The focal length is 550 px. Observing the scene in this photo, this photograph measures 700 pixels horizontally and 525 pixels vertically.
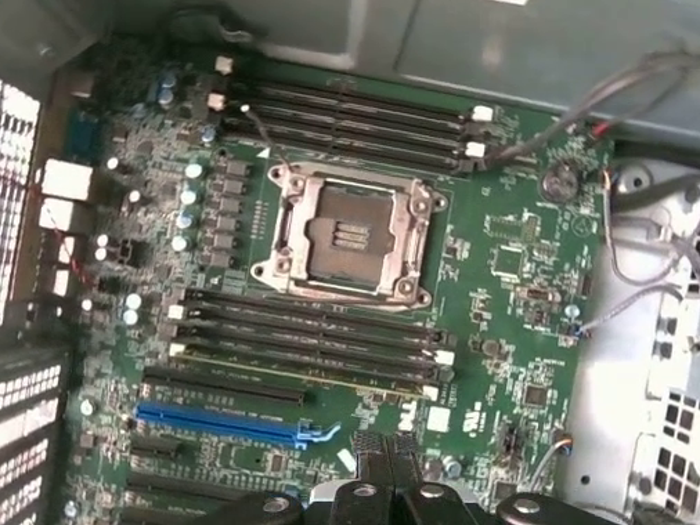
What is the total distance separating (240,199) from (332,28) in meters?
0.105

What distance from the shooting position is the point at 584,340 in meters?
0.336

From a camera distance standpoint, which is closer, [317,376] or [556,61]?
[556,61]

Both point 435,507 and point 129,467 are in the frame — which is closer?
point 435,507

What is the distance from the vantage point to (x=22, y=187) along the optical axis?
0.891 feet

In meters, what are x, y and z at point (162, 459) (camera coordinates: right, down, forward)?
(-0.108, 0.114, 0.309)

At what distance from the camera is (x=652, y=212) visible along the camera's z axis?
0.345 metres

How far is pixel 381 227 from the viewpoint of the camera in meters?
0.315

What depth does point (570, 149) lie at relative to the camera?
1.061 ft

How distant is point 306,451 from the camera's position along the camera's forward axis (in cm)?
31.3

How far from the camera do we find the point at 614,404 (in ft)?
1.103

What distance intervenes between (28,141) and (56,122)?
0.024 m

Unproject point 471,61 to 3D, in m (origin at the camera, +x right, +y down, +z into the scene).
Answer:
(0.062, -0.103, 0.282)

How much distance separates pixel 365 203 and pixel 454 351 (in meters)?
0.100

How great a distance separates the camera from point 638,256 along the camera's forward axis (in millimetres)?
341

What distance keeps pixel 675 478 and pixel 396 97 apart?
27.5 centimetres

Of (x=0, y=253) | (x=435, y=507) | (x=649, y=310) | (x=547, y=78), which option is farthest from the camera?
(x=649, y=310)

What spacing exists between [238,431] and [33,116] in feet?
0.641

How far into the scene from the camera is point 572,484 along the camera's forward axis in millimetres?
333

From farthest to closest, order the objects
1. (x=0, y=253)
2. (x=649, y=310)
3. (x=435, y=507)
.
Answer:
(x=649, y=310) > (x=0, y=253) > (x=435, y=507)

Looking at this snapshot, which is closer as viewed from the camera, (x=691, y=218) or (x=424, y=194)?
(x=424, y=194)

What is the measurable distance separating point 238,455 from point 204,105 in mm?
202

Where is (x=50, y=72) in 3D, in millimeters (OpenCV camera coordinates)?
(-147, -93, 268)
